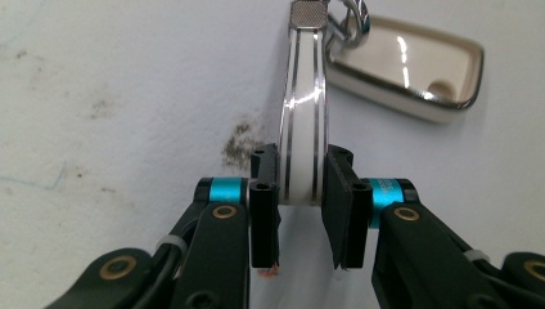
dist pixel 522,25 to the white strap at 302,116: 5.4 inches
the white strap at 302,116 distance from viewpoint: 3.8 inches
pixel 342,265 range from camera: 3.2 inches
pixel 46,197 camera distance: 5.0 inches
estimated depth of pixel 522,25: 5.6 inches
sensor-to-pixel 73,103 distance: 5.4 inches
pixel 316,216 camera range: 4.8 inches
